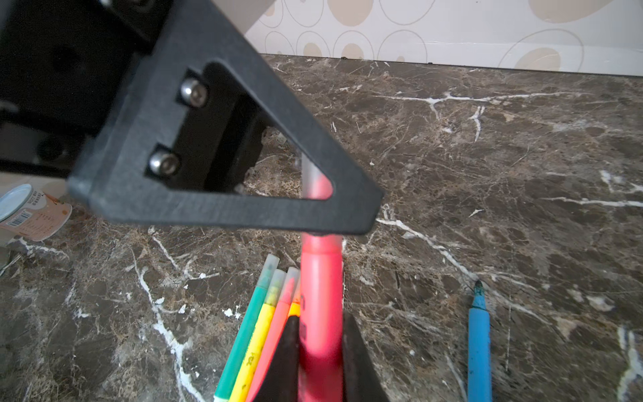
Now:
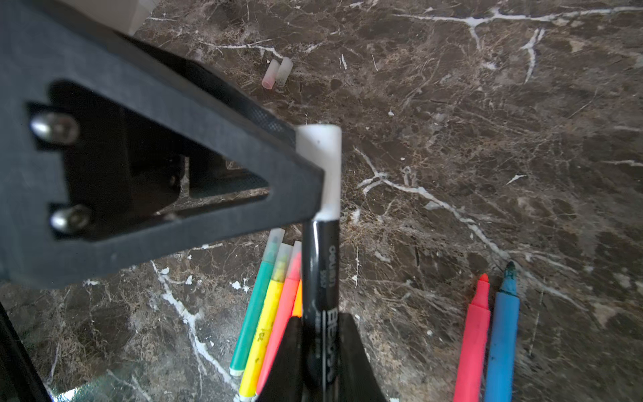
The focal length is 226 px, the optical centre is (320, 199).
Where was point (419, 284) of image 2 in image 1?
[400, 305]
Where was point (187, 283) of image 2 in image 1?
[179, 312]
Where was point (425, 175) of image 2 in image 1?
[401, 210]
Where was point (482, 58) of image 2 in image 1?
[441, 125]
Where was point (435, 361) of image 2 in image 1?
[419, 382]
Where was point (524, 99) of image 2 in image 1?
[475, 153]
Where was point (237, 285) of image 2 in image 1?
[229, 313]
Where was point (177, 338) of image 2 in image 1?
[162, 370]
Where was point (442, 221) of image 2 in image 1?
[417, 248]
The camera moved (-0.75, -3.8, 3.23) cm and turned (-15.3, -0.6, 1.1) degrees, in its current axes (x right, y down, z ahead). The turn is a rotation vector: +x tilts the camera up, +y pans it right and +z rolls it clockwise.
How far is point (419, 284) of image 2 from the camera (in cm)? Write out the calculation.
In image 1: (400, 305)
Lens distortion: small, but non-square pixels can throw off triangulation
Depth by eye ≈ 20.3 cm
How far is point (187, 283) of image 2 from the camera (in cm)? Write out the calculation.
In image 1: (179, 312)
Lens distortion: small, but non-square pixels can throw off triangulation
Depth by eye ≈ 26.3 cm
